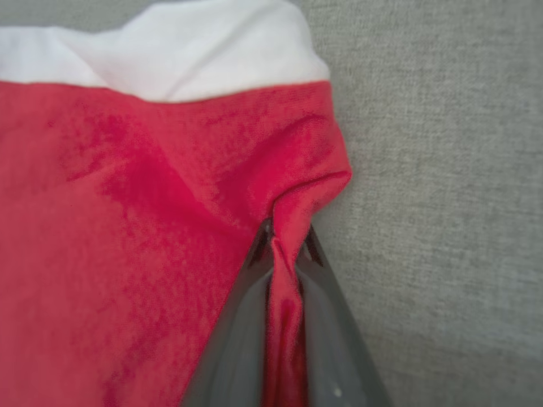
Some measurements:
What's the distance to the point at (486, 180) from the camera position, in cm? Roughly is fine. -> roughly 8 centimeters
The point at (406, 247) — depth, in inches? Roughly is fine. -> roughly 3 inches
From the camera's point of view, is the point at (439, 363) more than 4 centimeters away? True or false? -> true
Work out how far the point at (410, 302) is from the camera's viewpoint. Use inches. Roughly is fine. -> roughly 3 inches
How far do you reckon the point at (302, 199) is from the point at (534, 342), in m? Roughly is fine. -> roughly 0.08 meters
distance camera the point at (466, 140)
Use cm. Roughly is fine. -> roughly 9 centimeters
